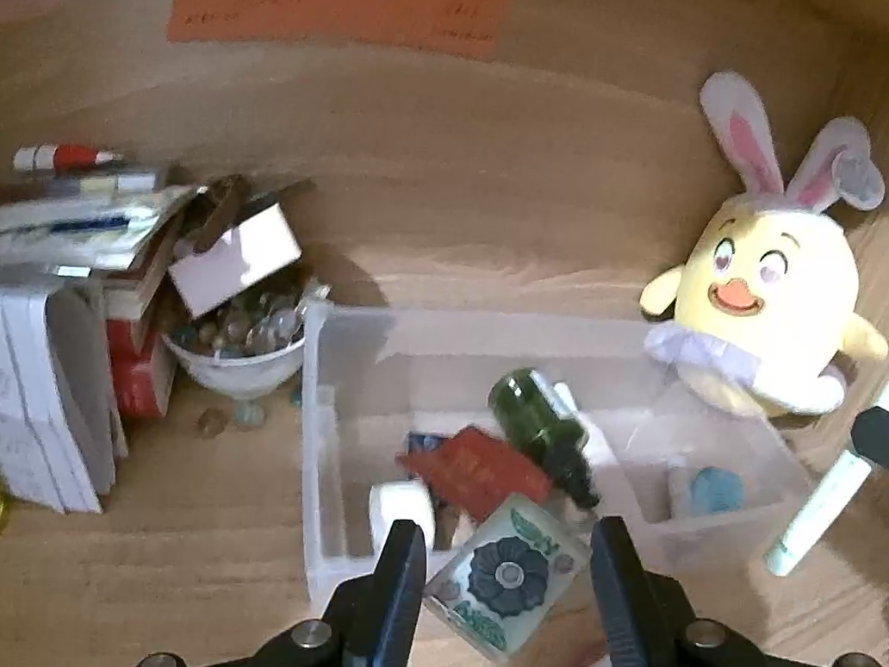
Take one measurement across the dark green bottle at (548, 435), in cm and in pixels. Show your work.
Physical span ≈ 8.3 cm
Edges: (499, 379), (592, 485)
Span in pixels = √((592 - 499)² + (485 - 379)²) = 141 px
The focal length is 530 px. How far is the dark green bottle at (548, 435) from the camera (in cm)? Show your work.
Distance = focal length · physical span / span in pixels = 530 · 8.3 / 141 = 31.2 cm
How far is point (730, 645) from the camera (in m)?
0.072
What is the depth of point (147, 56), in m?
0.210
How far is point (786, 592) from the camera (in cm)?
29.1
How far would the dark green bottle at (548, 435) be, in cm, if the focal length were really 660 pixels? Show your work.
Distance = focal length · physical span / span in pixels = 660 · 8.3 / 141 = 38.9 cm
